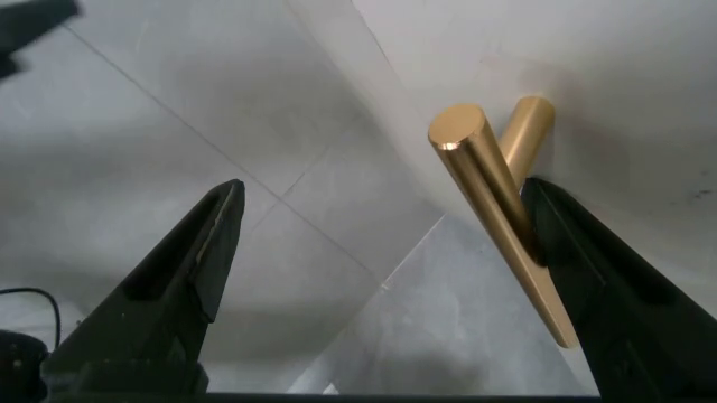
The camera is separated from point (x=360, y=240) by 75.8cm.
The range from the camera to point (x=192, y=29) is 41.6cm.
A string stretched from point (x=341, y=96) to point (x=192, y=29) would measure 22.1cm.
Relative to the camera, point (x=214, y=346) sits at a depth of 70.1cm.
